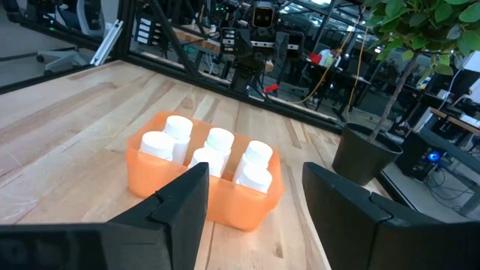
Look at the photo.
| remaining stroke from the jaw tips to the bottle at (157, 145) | 144 mm |
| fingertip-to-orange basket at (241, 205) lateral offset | Left: 8 mm |
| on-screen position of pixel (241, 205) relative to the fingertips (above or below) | Below |
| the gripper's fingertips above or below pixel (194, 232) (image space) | Above |
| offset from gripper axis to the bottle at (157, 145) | Left: 97 mm, then down: 46 mm |
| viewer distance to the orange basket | 271 mm |
